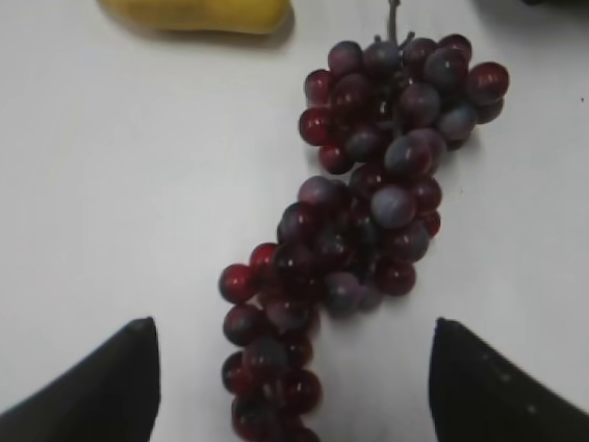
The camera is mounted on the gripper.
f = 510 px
Prompt: width of the grape at (392, 204) in mm?
Response: 20 mm.

